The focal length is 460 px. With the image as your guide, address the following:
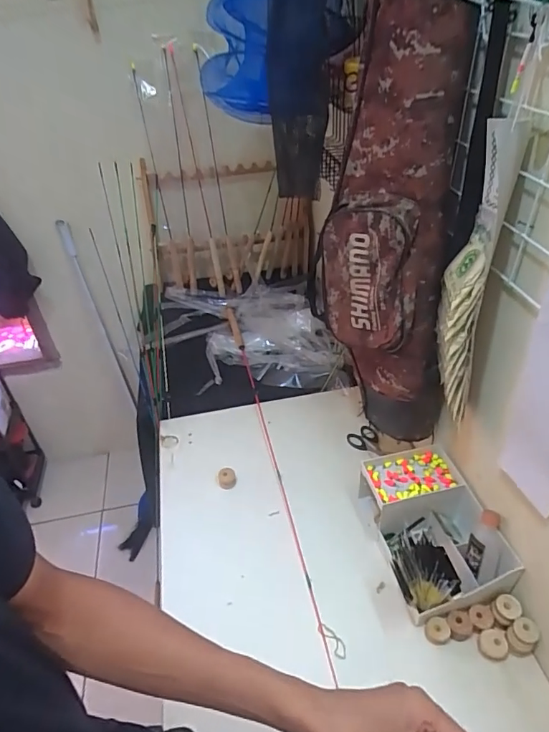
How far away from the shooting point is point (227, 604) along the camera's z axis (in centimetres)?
69.7

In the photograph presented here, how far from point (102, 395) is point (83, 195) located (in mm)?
704

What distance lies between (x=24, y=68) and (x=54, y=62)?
0.07 metres

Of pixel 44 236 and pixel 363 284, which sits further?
pixel 44 236

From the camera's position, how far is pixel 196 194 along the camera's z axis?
1.26 m

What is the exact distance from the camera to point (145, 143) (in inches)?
46.82

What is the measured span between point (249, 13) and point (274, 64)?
87 mm

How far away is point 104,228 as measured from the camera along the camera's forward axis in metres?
1.29

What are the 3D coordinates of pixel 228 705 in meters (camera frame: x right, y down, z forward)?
(-0.037, 0.270, 0.369)

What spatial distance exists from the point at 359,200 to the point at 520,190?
205mm

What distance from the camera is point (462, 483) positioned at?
75.6 cm

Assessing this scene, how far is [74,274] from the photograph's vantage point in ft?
4.53

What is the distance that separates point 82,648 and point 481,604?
21.08 inches

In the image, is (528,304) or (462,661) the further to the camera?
(462,661)

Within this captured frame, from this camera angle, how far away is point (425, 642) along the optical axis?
2.129ft

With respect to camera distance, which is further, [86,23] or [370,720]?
[86,23]

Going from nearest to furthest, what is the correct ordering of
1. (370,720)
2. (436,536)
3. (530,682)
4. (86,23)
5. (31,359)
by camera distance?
(370,720)
(530,682)
(436,536)
(86,23)
(31,359)

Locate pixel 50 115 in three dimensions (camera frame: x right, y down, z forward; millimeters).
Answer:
(-544, -609, 1127)

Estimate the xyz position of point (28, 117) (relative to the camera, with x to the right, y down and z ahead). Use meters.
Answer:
(-0.601, -0.606, 1.132)

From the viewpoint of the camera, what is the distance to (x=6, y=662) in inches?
11.33

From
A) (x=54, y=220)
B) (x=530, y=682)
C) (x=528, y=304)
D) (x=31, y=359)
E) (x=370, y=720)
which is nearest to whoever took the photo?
(x=370, y=720)

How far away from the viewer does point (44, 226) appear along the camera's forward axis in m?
1.31

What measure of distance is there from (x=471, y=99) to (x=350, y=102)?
20.6cm
